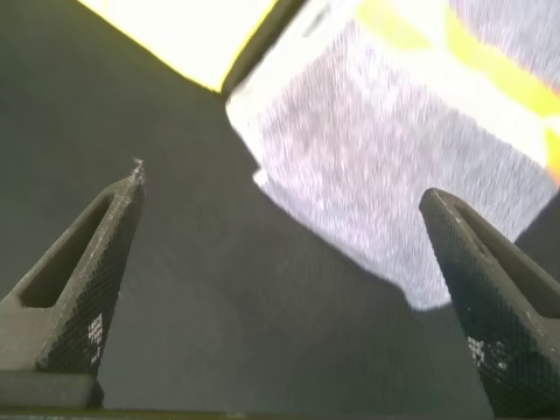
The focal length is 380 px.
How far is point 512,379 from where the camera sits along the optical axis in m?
0.085

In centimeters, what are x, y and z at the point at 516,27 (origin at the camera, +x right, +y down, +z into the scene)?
(12.7, -9.8, 21.4)

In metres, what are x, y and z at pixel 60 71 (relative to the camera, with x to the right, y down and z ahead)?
(-0.146, -0.092, 0.240)

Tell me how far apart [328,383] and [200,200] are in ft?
0.531

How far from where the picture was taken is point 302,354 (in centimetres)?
27.3

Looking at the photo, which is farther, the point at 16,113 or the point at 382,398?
the point at 382,398

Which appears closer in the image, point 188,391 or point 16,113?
point 16,113

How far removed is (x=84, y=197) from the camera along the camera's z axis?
0.829 ft

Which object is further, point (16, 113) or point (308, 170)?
point (16, 113)

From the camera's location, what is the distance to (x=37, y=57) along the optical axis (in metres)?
0.238

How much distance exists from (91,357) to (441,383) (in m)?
0.268

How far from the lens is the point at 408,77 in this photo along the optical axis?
214 mm

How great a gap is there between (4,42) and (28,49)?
0.057ft

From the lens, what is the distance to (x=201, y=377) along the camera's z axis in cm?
27.1

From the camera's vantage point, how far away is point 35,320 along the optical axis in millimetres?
70

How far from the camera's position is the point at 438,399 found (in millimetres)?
282

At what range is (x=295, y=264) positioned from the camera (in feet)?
0.861

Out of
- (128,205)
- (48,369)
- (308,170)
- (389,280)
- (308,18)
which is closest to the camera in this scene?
(48,369)

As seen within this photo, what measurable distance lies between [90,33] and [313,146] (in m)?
0.165

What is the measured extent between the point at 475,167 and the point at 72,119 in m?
0.251

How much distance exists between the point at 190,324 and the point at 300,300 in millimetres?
80

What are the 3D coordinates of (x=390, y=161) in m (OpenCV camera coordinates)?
(0.061, -0.027, 0.216)

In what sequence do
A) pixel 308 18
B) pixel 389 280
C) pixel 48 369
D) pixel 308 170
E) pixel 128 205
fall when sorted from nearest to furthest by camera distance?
pixel 48 369 < pixel 128 205 < pixel 308 170 < pixel 308 18 < pixel 389 280
